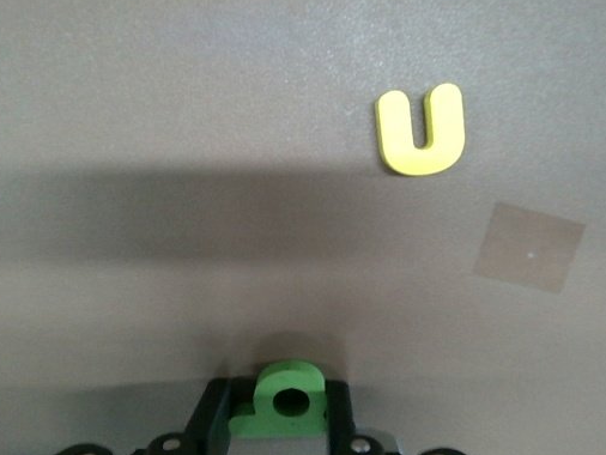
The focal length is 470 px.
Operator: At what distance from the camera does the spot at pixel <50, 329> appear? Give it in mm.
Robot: About 154 mm.
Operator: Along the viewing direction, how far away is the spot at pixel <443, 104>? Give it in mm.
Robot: The depth is 131 mm.
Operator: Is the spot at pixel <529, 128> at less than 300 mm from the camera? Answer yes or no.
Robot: Yes.
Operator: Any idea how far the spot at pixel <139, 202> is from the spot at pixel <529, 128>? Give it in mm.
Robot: 121 mm or so.
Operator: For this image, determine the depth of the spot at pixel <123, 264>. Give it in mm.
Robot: 149 mm or so.
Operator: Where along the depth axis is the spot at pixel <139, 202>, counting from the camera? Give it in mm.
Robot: Looks like 145 mm.
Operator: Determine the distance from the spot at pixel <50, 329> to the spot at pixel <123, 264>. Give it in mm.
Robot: 35 mm or so.
